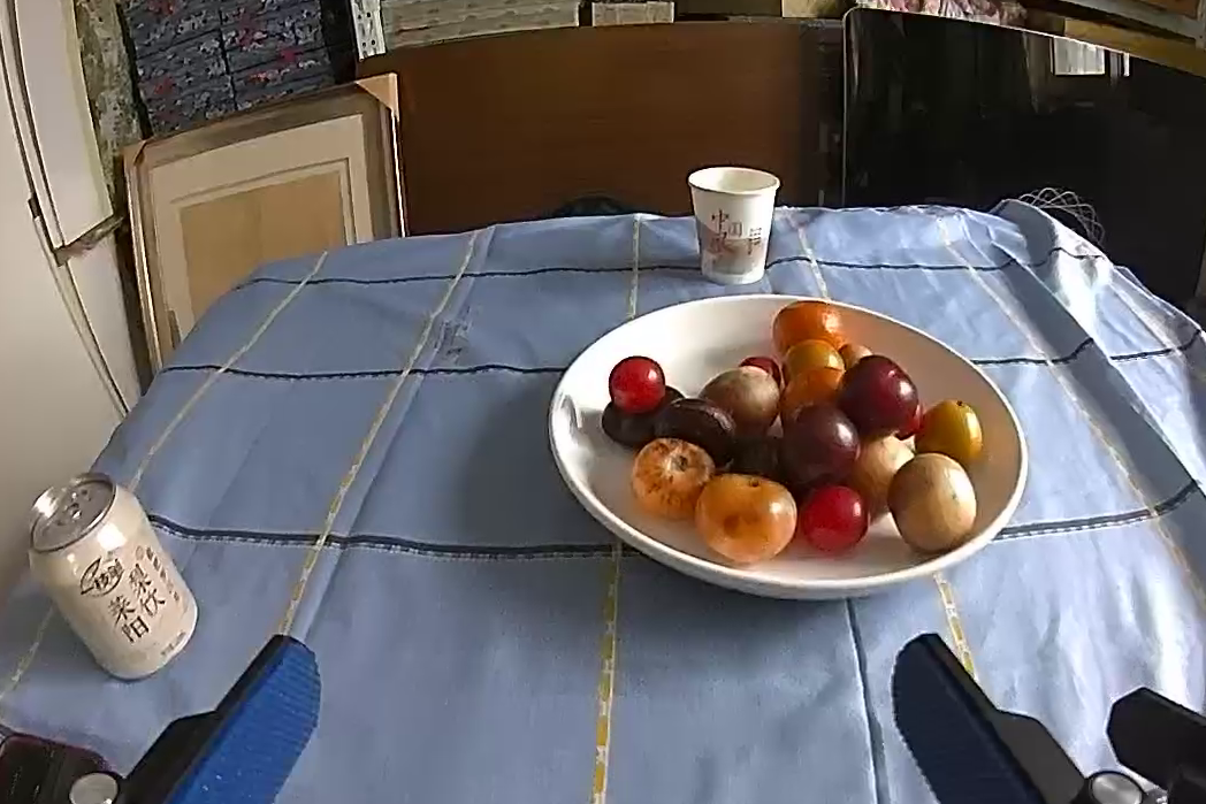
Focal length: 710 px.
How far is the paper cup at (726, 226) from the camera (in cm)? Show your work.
Real span ≈ 5.8 cm
Endpoints: (697, 226), (770, 226)
Span in pixels = 770 - 697 = 73 px
Depth = focal length × real span / span in pixels = 710 × 5.8 / 73 = 56.4 cm
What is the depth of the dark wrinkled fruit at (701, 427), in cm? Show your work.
Real span ≈ 4.0 cm
Endpoints: (662, 409), (736, 444)
Span in pixels = √((736 - 662)² + (444 - 409)²) = 82 px
Depth = focal length × real span / span in pixels = 710 × 4.0 / 82 = 34.6 cm
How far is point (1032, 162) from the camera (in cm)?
115.3
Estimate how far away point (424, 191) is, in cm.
133.1
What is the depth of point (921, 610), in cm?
29.8
